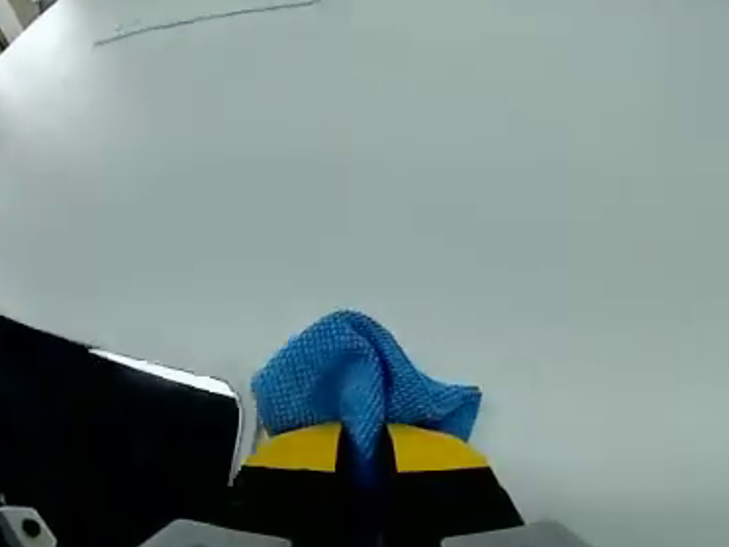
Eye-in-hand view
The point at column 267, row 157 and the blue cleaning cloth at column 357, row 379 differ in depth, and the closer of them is the blue cleaning cloth at column 357, row 379.
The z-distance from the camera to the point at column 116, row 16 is 400 millimeters.
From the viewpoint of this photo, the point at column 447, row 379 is 148 millimeters away.
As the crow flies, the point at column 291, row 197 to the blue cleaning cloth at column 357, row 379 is 113 millimeters.
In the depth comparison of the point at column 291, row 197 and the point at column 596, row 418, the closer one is the point at column 596, row 418.
